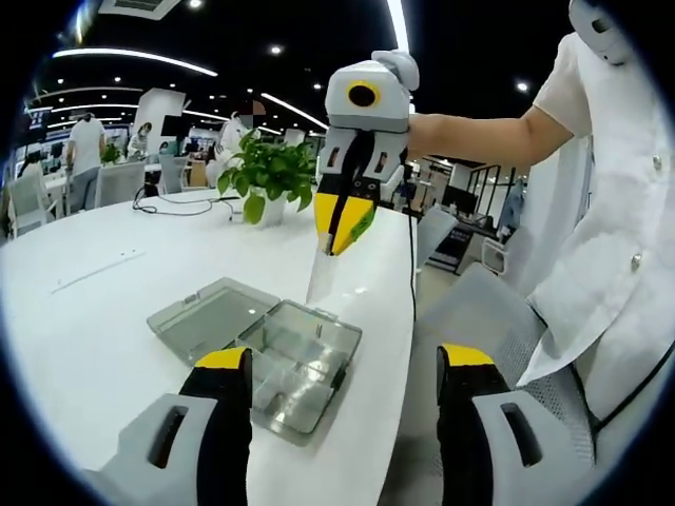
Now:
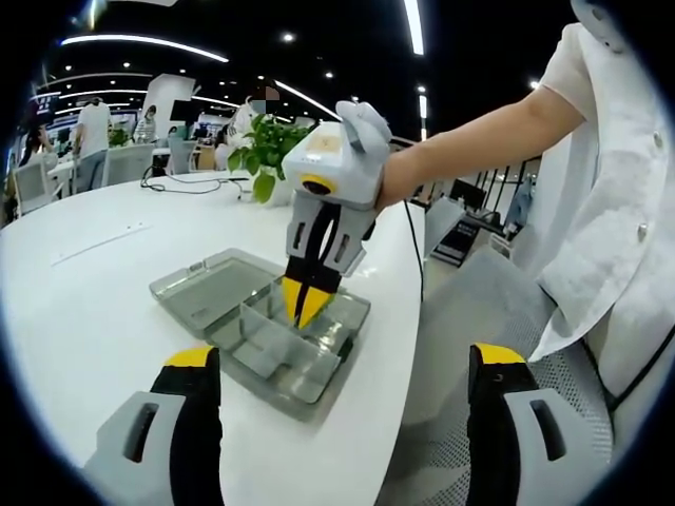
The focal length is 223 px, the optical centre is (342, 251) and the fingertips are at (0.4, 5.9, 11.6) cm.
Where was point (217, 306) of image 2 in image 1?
[214, 340]
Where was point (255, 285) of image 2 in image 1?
[249, 317]
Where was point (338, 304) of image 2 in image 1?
[330, 331]
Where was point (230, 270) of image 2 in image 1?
[224, 300]
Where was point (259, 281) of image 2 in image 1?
[253, 313]
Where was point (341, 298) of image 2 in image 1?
[333, 326]
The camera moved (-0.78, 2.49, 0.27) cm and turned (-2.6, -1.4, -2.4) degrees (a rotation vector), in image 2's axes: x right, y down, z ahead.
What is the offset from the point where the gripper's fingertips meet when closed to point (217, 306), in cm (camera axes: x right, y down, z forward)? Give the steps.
Match in image 1: (214, 340)
Lens distortion: too large to triangulate
Depth ≈ 21.6 cm
Right of the camera ≈ -14.0 cm
Down from the camera ≈ 6.1 cm
From the fingertips = (right, down, depth) - fingertips = (-14.0, 6.1, 21.6) - (0.4, 5.9, 11.6) = (-14.4, 0.2, 10.0) cm
Would closing now pinch that exact spot? no
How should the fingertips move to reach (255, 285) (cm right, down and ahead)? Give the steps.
Match in image 1: (249, 317)
Lens distortion: too large to triangulate
Depth ≈ 27.5 cm
Right of the camera ≈ -11.4 cm
Down from the camera ≈ 4.4 cm
From the fingertips = (right, down, depth) - fingertips = (-11.4, 4.4, 27.5) - (0.4, 5.9, 11.6) = (-11.8, -1.5, 15.9) cm
Would closing now pinch that exact spot? no
